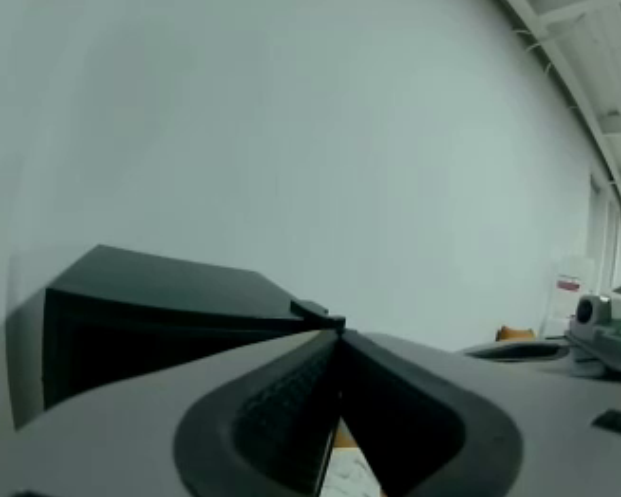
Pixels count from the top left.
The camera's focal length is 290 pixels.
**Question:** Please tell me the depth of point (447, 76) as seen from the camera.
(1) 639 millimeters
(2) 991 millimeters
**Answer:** (2) 991 millimeters

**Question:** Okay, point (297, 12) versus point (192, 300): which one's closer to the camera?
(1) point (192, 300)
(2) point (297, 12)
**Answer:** (1) point (192, 300)

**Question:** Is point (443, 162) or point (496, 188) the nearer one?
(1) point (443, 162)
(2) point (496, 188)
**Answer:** (1) point (443, 162)

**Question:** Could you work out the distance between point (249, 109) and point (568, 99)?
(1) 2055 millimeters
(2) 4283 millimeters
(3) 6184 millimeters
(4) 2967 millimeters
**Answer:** (4) 2967 millimeters

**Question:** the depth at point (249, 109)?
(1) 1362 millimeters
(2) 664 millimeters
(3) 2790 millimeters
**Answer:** (2) 664 millimeters

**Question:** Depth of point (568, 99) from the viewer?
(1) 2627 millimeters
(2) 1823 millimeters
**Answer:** (2) 1823 millimeters

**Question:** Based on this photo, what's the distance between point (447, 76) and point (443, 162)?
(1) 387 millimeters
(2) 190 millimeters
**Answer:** (1) 387 millimeters

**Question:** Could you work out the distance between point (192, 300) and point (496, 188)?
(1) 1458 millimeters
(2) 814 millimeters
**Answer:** (1) 1458 millimeters

